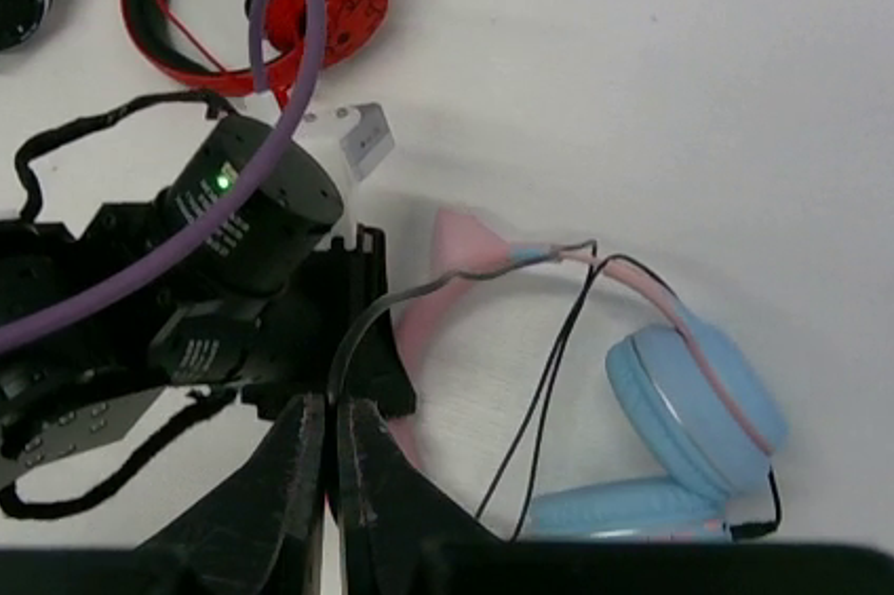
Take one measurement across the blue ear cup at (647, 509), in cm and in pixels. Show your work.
Physical size ~ 9.2 cm
Edge pixels: (530, 507), (722, 511)
Apparent size = sqrt((722 - 530)**2 + (511 - 507)**2) = 192 px
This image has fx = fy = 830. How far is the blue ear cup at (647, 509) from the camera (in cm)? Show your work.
Distance = focal length * physical size / apparent size = 830 * 9.2 / 192 = 39.8 cm
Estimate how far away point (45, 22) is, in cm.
62.3
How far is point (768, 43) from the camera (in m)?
0.494
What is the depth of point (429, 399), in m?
0.499
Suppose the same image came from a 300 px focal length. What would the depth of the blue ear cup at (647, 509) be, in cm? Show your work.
Distance = focal length * physical size / apparent size = 300 * 9.2 / 192 = 14.4 cm
